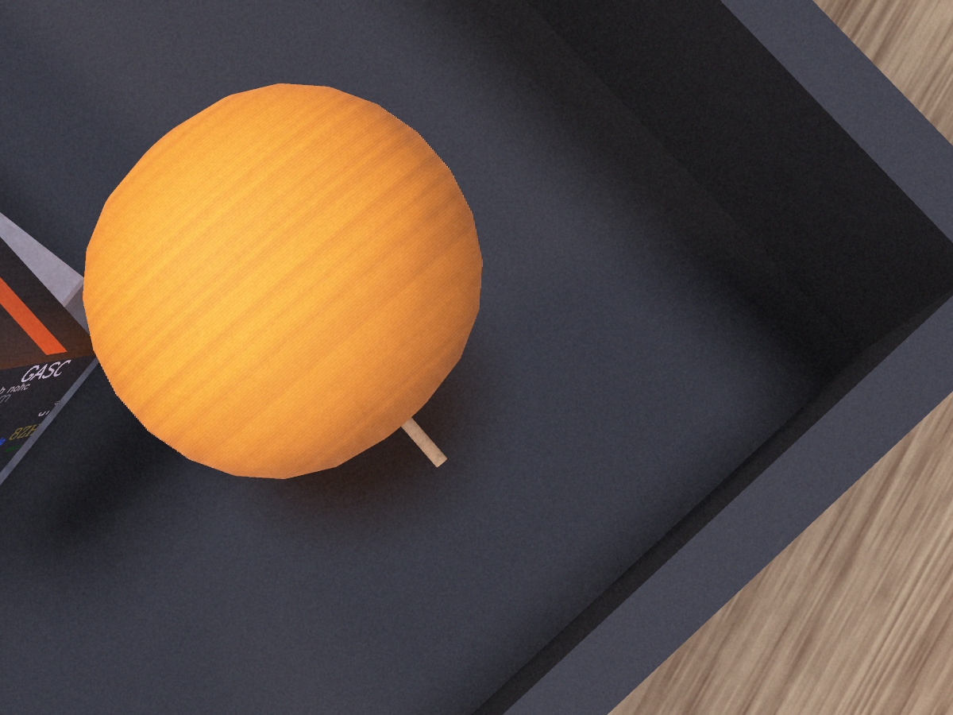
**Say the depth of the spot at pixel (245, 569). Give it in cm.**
approximately 48.0 cm

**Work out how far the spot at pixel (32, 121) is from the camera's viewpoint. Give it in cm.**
approximately 49.2 cm

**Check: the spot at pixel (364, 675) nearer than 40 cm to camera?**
no

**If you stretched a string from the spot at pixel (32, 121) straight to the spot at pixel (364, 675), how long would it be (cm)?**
approximately 14.9 cm

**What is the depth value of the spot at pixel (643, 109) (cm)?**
approximately 48.1 cm

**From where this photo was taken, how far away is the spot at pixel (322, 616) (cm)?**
approximately 47.8 cm

